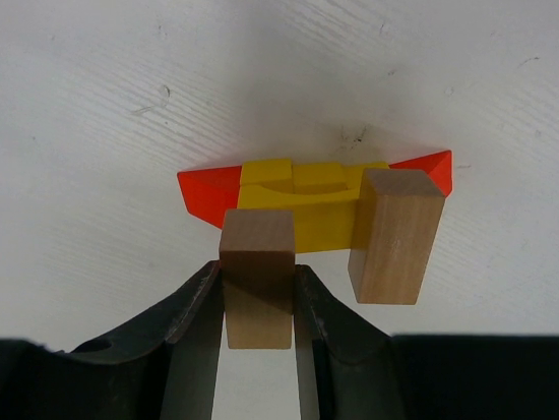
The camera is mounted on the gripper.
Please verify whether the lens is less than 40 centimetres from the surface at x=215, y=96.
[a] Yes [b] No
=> [a] Yes
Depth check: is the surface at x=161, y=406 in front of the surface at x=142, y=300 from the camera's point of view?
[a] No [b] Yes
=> [b] Yes
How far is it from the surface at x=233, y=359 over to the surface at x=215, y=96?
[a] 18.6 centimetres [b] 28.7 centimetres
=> [a] 18.6 centimetres
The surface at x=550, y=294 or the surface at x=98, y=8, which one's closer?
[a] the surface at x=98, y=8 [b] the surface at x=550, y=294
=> [a] the surface at x=98, y=8
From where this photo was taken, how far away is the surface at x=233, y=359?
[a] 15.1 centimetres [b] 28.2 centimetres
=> [b] 28.2 centimetres
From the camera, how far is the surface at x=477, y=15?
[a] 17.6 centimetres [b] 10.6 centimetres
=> [a] 17.6 centimetres
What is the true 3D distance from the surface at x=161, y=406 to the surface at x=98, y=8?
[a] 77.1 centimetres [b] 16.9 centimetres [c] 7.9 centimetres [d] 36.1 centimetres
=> [b] 16.9 centimetres
